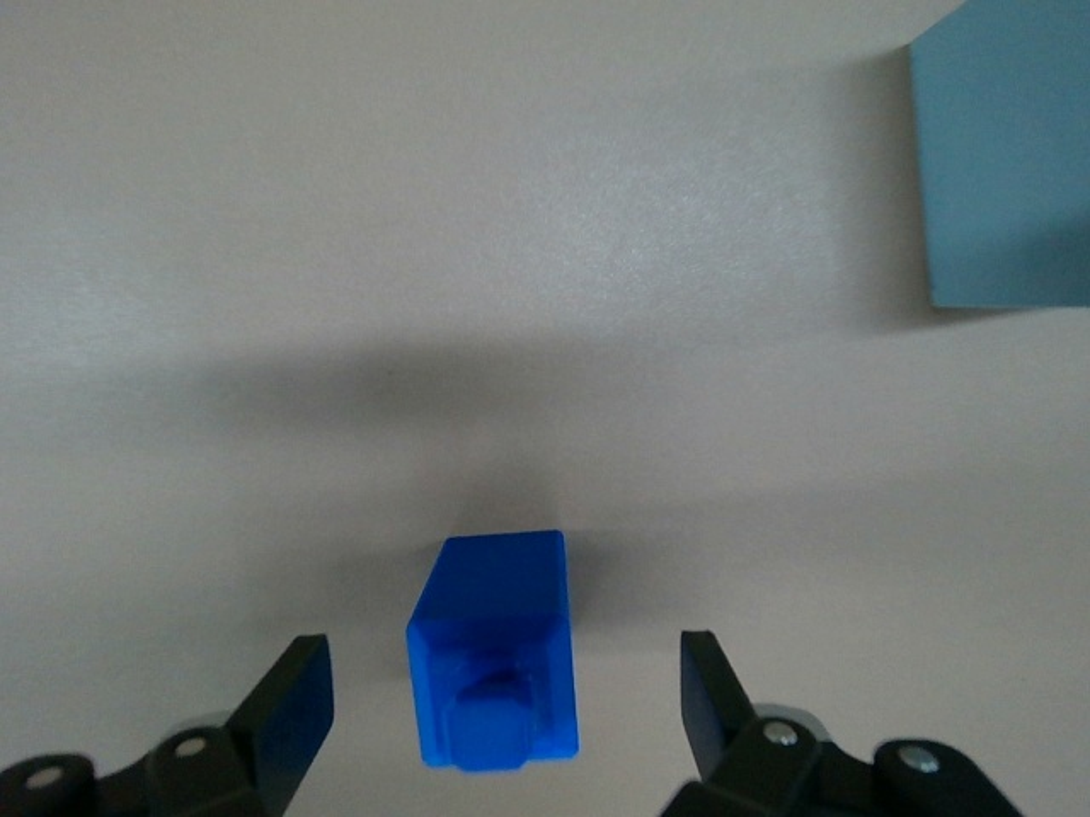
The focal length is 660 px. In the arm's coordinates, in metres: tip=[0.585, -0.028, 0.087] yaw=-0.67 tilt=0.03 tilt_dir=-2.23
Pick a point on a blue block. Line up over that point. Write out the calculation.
Blue block: at (489, 625)
Going straight down, the gripper lands at: (527, 514)
Offset right in the picture ~ -0.008 m
Offset up in the picture ~ -0.010 m
Picture right, in the arm's axes = (cos(yaw), sin(yaw)) = (cos(-0.67), sin(-0.67)) = (0.784, -0.621)
Picture up, in the arm's axes = (-sin(yaw), cos(yaw)) = (0.621, 0.784)
Move = offset right * picture right + offset up * picture up = -0.008 * (0.784, -0.621) + (-0.010) * (0.621, 0.784) = (-0.012, -0.003) m
Goal = tip + move = (0.585, -0.028) + (-0.012, -0.003) = (0.573, -0.031) m
Distance to move = sqrt((-0.012)**2 + (-0.003)**2) = 0.012 m
Already lined up (within 0.02 m)? 0.012 < 0.02, so yes
